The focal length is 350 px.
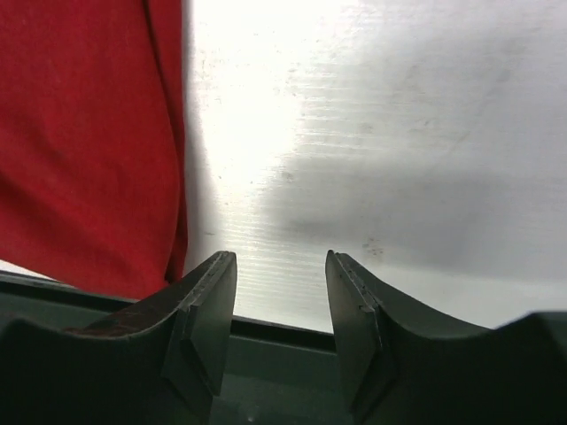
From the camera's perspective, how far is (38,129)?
17.0 centimetres

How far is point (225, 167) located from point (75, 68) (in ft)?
0.26

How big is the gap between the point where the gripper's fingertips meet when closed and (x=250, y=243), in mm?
37

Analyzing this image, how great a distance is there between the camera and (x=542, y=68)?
0.393ft

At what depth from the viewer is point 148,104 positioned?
0.15 m

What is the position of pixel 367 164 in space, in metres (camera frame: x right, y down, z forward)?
(0.037, -0.020, 0.150)

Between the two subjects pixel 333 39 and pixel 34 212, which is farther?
pixel 34 212

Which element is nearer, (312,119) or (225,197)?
(312,119)

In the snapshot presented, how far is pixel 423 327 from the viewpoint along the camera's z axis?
69 mm

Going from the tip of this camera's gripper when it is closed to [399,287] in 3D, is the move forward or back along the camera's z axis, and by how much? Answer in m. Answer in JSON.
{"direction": "forward", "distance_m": 0.023}

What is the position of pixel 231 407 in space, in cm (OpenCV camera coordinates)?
(-3.6, 14.3, 25.2)

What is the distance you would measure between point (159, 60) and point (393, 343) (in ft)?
0.46

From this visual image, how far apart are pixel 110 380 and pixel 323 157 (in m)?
0.12

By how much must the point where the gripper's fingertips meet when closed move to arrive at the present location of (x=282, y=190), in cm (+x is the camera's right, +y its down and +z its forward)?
(0.3, -2.8, 1.6)

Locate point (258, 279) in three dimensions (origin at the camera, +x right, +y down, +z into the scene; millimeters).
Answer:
(-13, 38, 193)

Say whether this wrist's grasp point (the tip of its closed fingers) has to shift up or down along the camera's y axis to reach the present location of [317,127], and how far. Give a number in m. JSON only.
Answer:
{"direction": "up", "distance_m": 0.054}

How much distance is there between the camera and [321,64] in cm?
13.7

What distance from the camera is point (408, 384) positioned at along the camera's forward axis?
0.06m

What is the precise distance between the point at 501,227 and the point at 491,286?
31 millimetres

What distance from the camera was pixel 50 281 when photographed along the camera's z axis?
0.25 m

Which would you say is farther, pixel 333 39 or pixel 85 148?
pixel 85 148

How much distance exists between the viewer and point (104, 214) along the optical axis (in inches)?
7.22

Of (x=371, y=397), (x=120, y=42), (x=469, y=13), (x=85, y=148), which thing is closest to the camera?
(x=371, y=397)

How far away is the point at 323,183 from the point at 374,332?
9.0 centimetres

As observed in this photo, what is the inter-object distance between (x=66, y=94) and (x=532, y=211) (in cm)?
20.9

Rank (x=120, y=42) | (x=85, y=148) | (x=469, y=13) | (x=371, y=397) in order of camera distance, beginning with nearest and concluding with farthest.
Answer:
(x=371, y=397), (x=469, y=13), (x=120, y=42), (x=85, y=148)

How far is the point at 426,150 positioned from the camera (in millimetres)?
141
